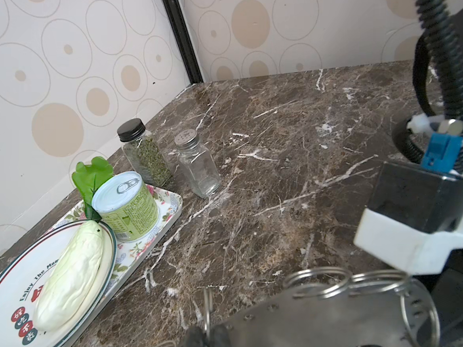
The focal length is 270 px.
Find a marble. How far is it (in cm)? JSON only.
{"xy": [297, 131], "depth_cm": 43.5}
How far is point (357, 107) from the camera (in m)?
0.424
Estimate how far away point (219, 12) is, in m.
0.681
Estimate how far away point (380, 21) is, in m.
0.518
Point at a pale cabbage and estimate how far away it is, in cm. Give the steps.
Location: (67, 286)
Edge pixels: (53, 268), (90, 289)
Apparent size = sqrt((90 - 53)^2 + (289 - 268)^2) = 43 px
Physical size: about 4.8 cm
Distance from the camera = focal length * physical size / apparent size = 270 * 4.8 / 43 = 30.1 cm
